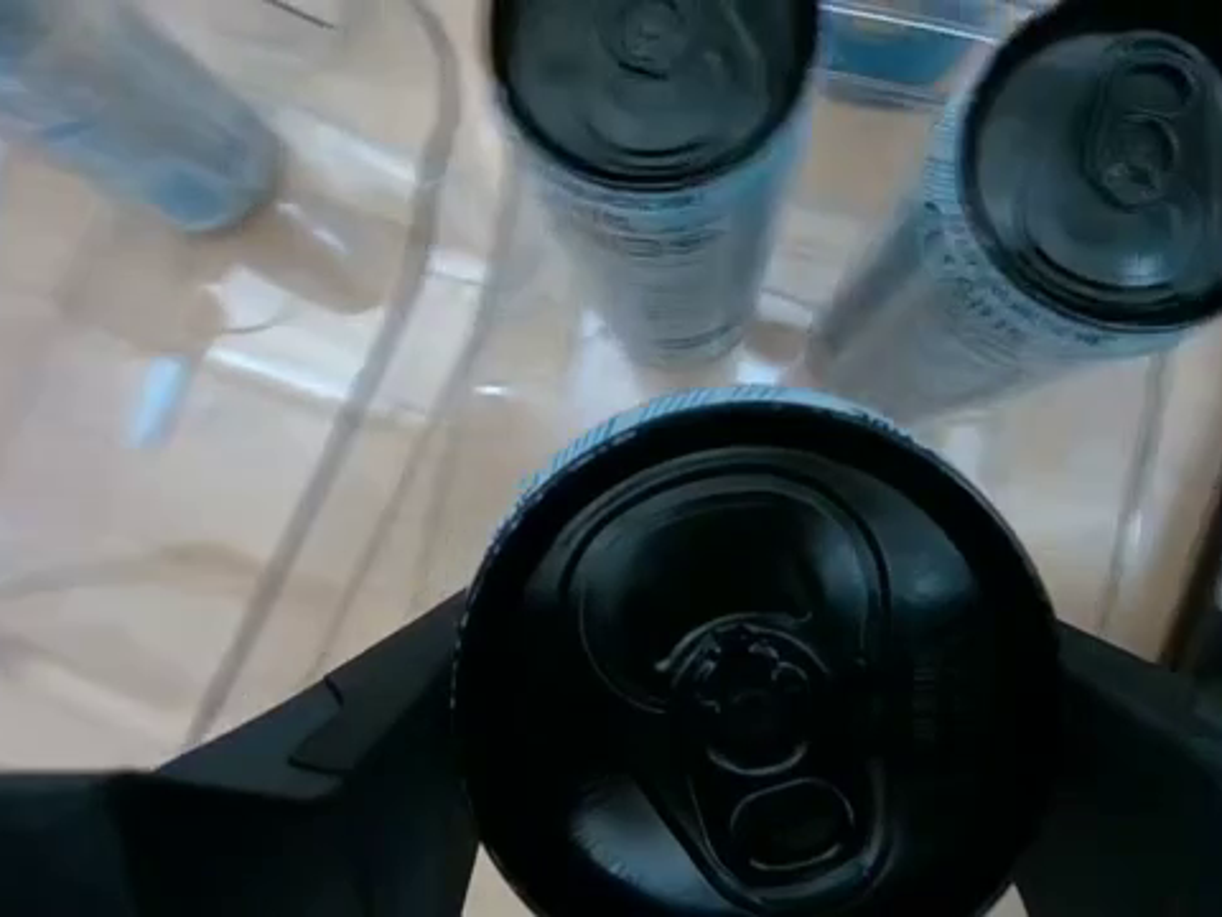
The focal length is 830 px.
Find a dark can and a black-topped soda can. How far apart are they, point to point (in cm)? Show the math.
Dark can: at (754, 683), depth ≈ 7.5 cm
Black-topped soda can: at (1103, 212), depth ≈ 12.6 cm
Difference in the image plane ≈ 8.4 cm
Depth difference = 12.6 - 7.5 = 5.1 cm
Total distance = √(difference in the image plane² + depth difference²) = √(8.4² + 5.1²) = 9.8 cm
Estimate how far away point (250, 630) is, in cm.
29.8
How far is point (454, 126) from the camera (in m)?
0.301
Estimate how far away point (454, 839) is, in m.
0.080
